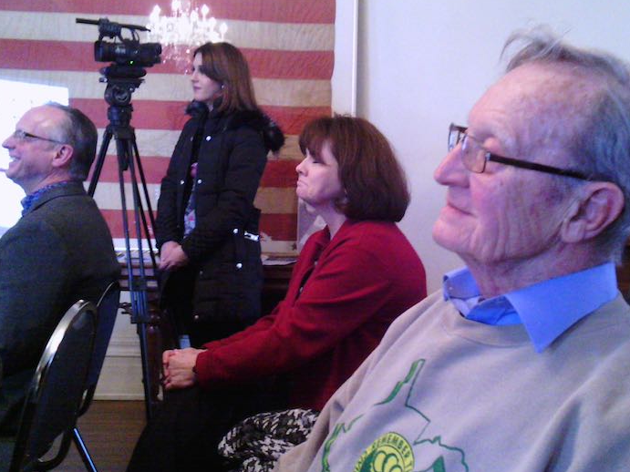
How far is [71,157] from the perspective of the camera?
232cm

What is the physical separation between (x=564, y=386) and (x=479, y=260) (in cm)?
22

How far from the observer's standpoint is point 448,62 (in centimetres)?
332

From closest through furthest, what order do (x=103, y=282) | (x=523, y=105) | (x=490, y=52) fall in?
(x=523, y=105)
(x=103, y=282)
(x=490, y=52)

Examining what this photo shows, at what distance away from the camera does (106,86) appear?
314cm

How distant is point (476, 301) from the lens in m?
1.00

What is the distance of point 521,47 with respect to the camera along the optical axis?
106 centimetres

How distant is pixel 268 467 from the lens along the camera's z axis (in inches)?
57.3

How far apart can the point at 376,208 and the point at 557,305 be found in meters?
1.13

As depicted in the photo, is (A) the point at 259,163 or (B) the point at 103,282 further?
(A) the point at 259,163

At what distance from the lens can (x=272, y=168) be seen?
3.44 meters

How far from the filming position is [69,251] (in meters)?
2.04

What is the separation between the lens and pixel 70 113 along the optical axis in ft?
7.75

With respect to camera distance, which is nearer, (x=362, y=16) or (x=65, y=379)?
(x=65, y=379)

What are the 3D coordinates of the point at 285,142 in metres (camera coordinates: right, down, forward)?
(-0.13, -0.44, 3.44)

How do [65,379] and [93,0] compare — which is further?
[93,0]

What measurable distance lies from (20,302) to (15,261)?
0.39 feet

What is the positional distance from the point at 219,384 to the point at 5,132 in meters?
1.96

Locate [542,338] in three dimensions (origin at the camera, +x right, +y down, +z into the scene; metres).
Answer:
(0.26, 0.12, 0.83)

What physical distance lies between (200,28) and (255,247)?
3.83 feet

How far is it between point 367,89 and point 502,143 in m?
2.47

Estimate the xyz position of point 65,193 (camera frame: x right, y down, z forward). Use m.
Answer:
(-0.73, -0.12, 2.19)

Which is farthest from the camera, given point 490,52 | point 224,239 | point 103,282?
point 490,52
